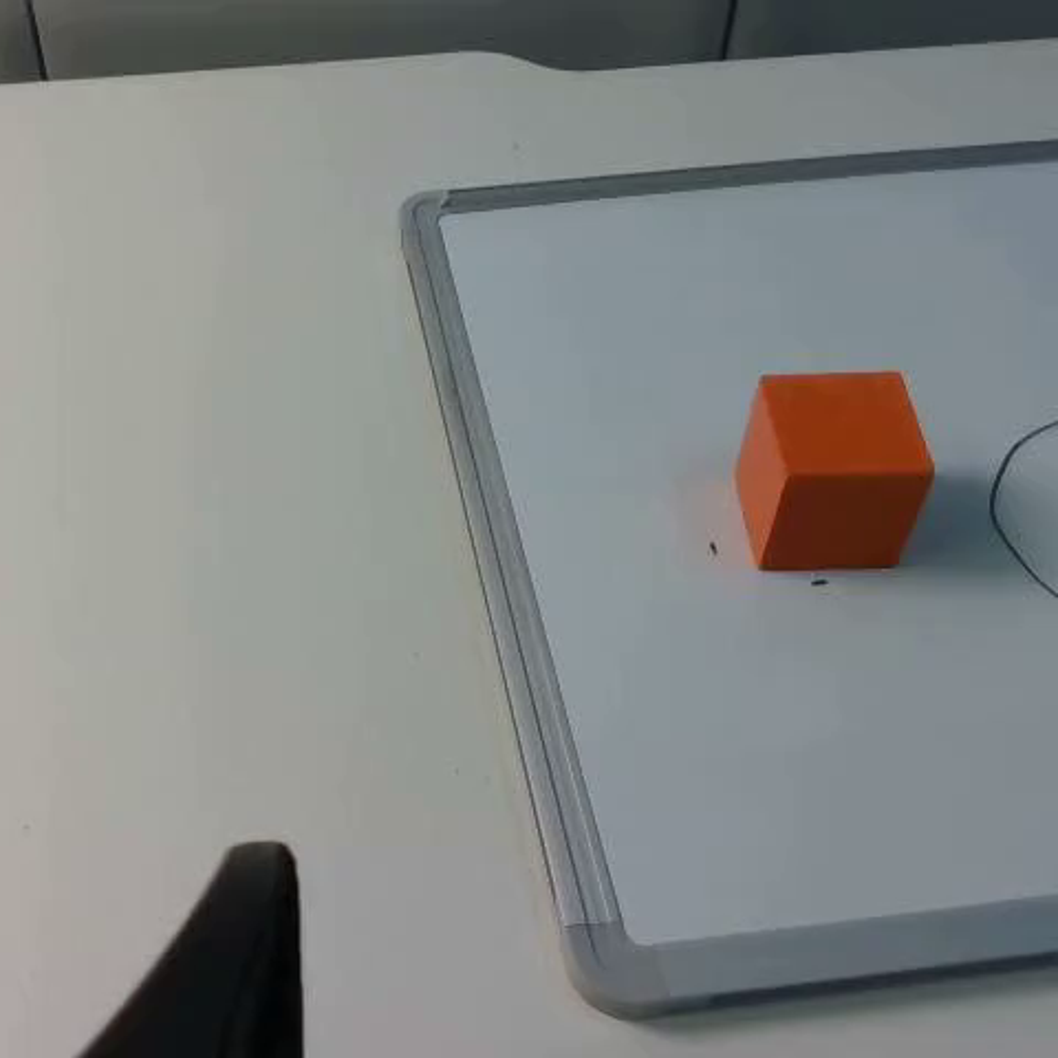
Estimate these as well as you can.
**Any idea how wide the orange cube is?**
7.1 centimeters

**How far back from the lens is the orange cube?**
44.0 centimeters

